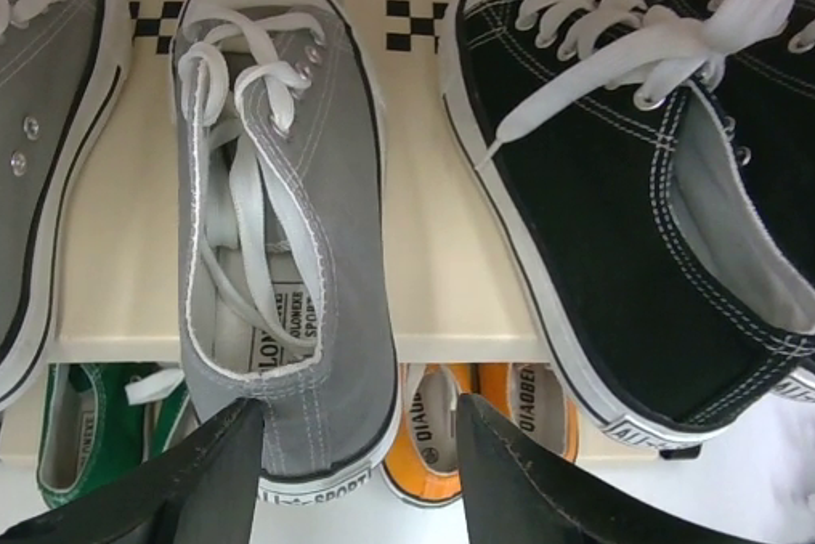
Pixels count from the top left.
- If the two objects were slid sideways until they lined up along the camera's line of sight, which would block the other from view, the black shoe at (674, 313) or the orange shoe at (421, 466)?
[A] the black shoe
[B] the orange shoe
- A
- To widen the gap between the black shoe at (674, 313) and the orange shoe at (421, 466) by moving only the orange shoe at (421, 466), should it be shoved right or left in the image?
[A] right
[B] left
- B
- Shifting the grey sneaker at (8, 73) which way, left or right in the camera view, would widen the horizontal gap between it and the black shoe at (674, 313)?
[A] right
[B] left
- B
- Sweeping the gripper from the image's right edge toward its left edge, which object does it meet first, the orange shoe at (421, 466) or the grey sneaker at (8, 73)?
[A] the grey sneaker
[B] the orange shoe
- B
